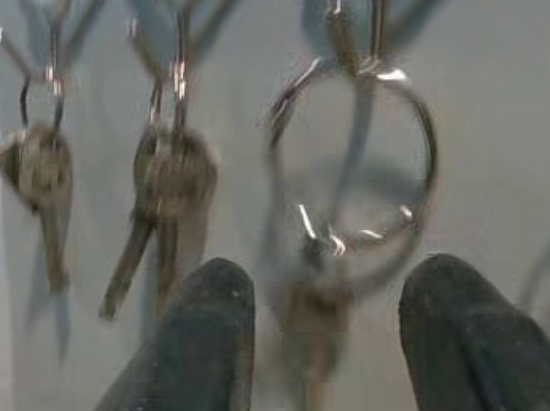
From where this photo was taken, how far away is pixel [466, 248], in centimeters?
14.4 cm
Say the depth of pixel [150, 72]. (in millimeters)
199 mm
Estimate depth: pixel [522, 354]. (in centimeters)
6.9 cm
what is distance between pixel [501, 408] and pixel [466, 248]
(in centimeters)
8.4 cm
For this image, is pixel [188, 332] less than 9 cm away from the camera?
yes
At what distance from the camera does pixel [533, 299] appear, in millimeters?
135 mm
